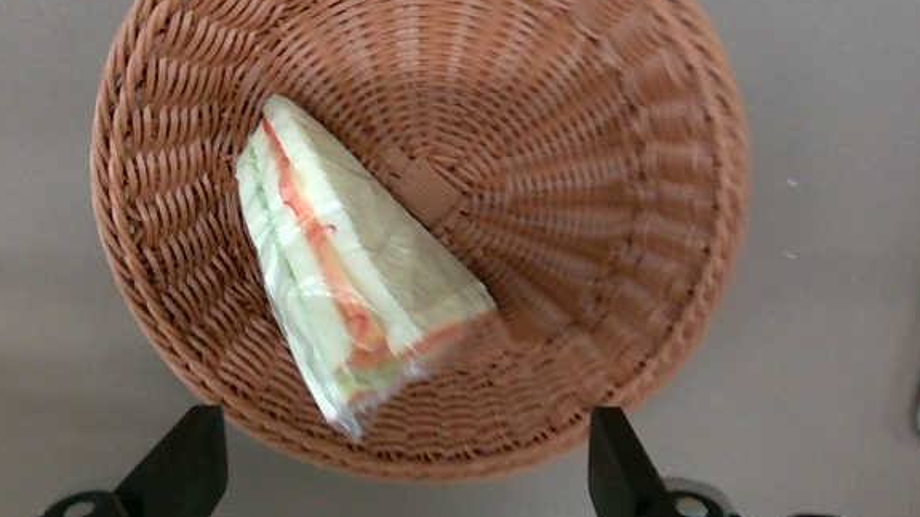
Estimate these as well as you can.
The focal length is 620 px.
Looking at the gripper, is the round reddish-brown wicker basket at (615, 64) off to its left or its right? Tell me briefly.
Easy: right.
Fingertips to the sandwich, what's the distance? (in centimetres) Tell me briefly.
Looks like 8.3 cm.
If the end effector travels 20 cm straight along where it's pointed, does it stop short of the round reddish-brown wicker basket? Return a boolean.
False
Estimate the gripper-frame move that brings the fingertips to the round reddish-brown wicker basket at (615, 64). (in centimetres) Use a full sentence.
You'd move 8.7 cm to the right, 10.1 cm up and 14.9 cm forward.
